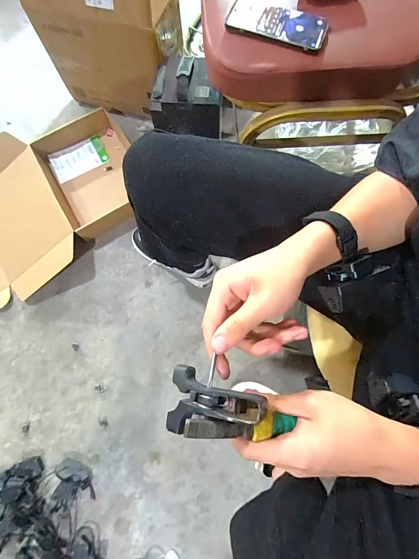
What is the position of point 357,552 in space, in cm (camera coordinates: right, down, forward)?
(14.9, 27.3, 33.6)

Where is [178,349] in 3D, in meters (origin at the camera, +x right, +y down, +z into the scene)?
(-0.084, 0.179, 0.803)

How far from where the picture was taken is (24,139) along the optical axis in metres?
1.02

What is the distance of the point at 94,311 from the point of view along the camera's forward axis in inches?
32.53

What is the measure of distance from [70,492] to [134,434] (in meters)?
0.18

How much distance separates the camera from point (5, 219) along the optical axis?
86.2 centimetres

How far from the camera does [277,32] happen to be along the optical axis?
0.44 meters

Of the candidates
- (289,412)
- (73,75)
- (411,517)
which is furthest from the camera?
(73,75)

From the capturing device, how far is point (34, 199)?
0.82 meters

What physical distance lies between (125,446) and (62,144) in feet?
3.02

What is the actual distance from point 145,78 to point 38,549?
119.4 centimetres

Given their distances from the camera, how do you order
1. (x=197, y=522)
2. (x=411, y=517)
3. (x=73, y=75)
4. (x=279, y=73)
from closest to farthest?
(x=411, y=517), (x=279, y=73), (x=197, y=522), (x=73, y=75)

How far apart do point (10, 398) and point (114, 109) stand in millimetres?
952

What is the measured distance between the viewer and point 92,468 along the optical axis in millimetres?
749

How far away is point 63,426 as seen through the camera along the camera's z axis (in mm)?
774

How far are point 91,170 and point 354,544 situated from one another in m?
1.02

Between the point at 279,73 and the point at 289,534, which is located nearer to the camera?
the point at 289,534

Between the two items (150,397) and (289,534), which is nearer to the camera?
(289,534)

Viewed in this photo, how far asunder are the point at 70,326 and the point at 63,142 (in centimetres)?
60.6

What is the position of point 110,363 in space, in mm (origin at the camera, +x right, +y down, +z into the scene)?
(-265, 217, 799)

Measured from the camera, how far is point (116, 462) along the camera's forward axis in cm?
75.3

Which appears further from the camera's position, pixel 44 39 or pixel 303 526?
pixel 44 39

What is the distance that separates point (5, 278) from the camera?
2.770 ft
